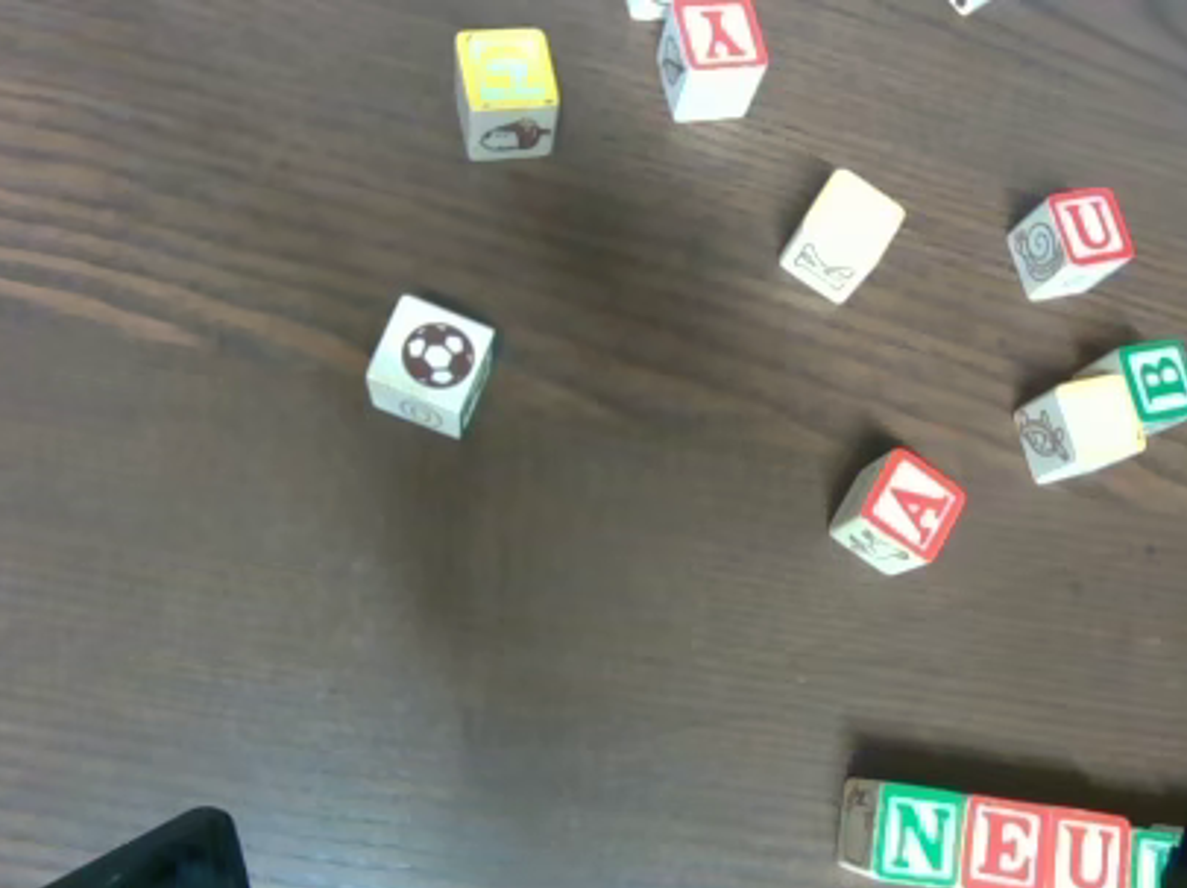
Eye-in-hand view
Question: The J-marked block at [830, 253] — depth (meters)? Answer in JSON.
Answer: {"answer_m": 0.339}

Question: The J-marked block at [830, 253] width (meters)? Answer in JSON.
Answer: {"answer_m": 0.029}

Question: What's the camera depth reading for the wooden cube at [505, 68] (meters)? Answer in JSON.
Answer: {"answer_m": 0.315}

